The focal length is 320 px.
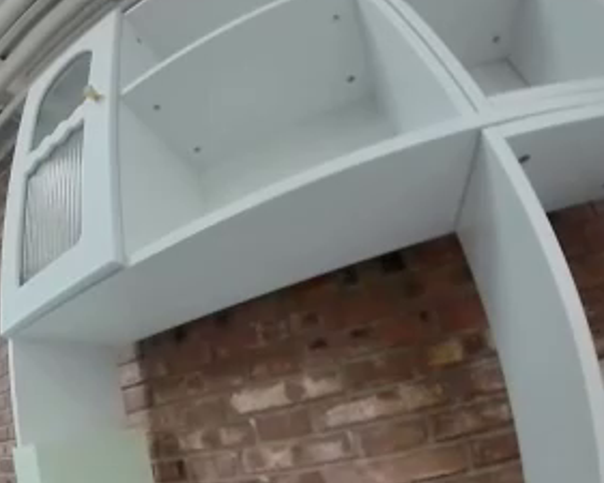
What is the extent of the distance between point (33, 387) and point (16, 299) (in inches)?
5.97

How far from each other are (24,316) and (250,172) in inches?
19.07

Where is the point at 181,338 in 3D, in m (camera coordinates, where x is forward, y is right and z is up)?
(0.650, -0.262, -0.202)

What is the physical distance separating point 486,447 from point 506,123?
18.58 inches

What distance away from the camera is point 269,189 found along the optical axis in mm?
340

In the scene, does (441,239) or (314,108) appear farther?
(314,108)

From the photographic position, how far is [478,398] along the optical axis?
18.35 inches

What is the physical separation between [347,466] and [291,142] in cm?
62.3

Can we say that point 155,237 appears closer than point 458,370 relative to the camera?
Yes

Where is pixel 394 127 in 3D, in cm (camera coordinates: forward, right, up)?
(58.7, 16.1, 20.3)

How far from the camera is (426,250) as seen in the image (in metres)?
0.589

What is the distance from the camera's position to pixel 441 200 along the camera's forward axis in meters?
0.419

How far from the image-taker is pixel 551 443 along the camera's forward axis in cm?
25.8

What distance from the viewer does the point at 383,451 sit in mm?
466

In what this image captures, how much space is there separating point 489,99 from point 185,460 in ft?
2.516

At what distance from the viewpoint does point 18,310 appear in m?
0.388

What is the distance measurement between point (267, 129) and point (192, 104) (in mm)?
162

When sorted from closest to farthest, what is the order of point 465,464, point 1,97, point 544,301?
point 544,301, point 465,464, point 1,97

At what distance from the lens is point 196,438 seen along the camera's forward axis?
0.554m

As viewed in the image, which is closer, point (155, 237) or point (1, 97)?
point (155, 237)

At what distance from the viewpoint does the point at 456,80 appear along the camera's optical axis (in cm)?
33.1

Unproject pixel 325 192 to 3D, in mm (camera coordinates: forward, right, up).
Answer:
(349, 24, 51)

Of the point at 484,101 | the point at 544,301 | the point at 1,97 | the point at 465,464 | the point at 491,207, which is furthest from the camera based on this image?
the point at 1,97
